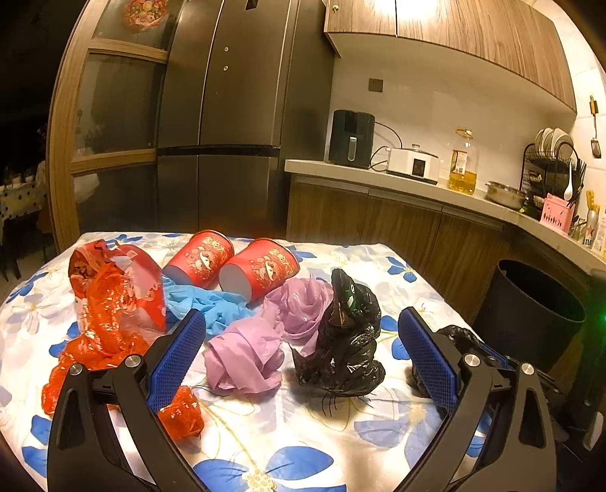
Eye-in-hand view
<question>Estimate the camera's range to the flowered tablecloth at column 402, row 273. I need it in centimeters. Format: JSON</question>
<answer>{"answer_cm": 41.9}</answer>
<question>Please estimate how far the flowered tablecloth at column 402, row 273 lies from the spot at column 245, row 374. I need it in centimeters. Format: JSON</question>
<answer>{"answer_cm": 36.4}</answer>
<question>please estimate depth for the tall black bag at column 341, row 341
I need it in centimeters. Format: JSON</question>
<answer>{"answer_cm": 13.9}</answer>
<question>Depth estimate for the spot at column 208, row 172, please. I need it in centimeters. Format: JSON</question>
<answer>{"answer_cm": 88.6}</answer>
<question>Work out how much farther the tall fridge at column 227, row 114 lies from the camera than the red foil wrapper at column 114, row 303 does. I need it in centimeters. Format: JSON</question>
<answer>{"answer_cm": 64.8}</answer>
